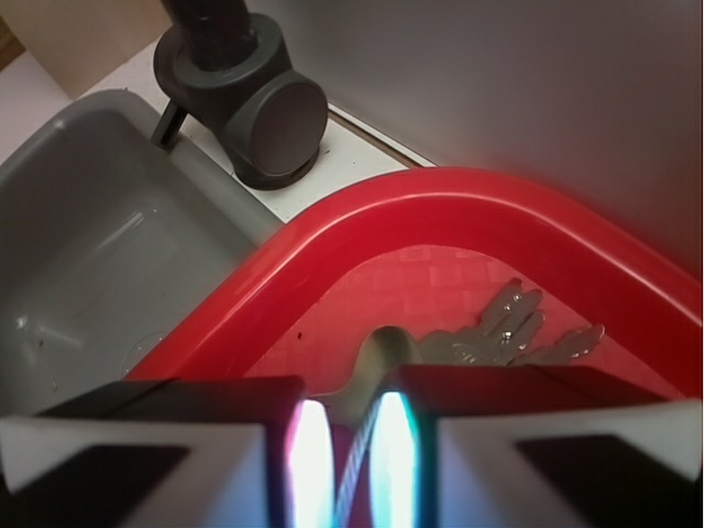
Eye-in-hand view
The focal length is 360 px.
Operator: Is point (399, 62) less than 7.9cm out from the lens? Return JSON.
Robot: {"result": false}
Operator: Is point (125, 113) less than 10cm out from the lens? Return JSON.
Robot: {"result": false}
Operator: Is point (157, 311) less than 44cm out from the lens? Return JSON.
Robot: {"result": true}
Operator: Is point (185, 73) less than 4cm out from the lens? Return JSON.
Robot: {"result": false}
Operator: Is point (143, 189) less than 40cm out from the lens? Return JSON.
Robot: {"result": true}
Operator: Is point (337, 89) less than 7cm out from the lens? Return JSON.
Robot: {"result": false}
